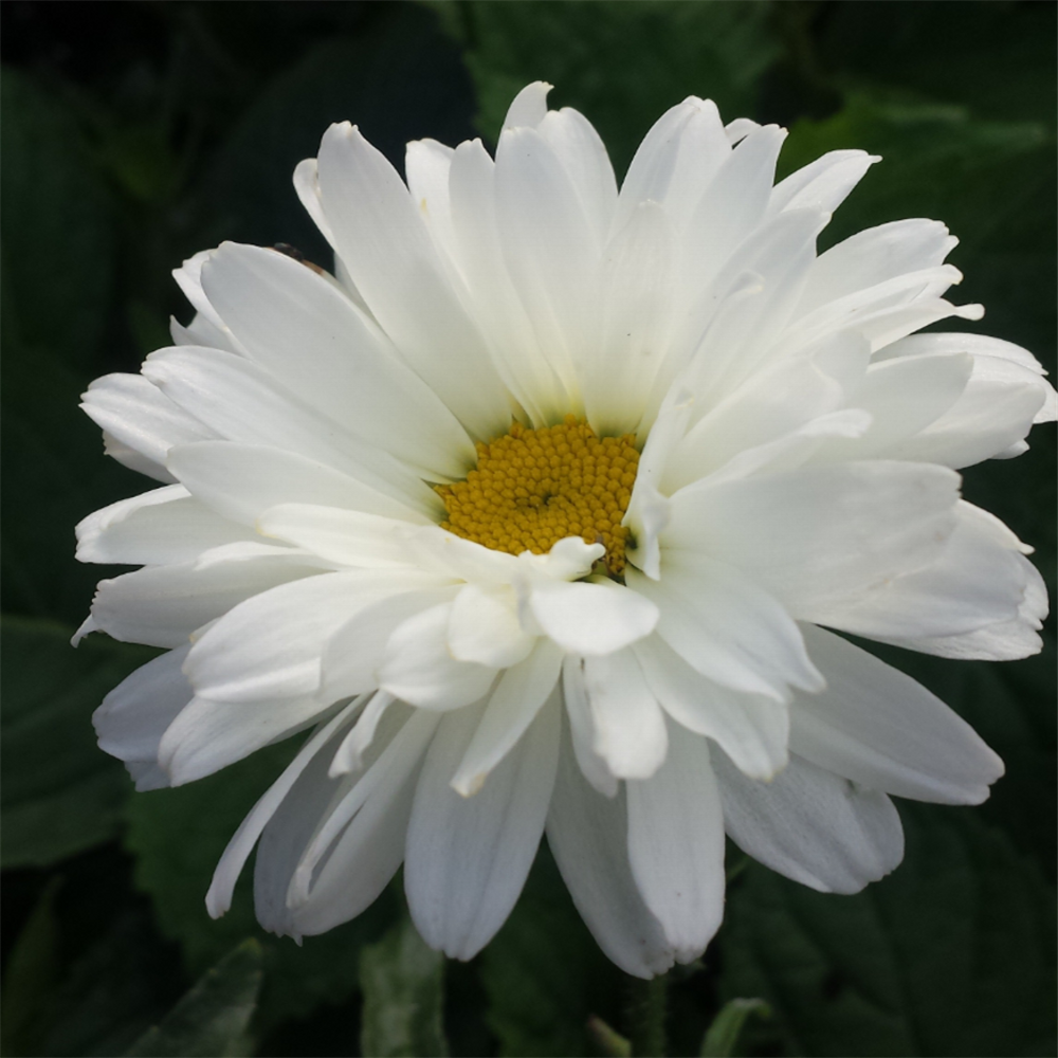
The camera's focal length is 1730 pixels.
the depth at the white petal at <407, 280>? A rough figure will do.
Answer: 17 centimeters
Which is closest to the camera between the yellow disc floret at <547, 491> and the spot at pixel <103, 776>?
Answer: the yellow disc floret at <547, 491>
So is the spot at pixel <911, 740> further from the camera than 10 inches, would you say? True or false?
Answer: false
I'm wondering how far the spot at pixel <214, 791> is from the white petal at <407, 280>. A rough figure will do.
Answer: 9 centimeters
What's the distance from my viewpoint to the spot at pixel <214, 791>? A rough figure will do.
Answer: 23 centimeters
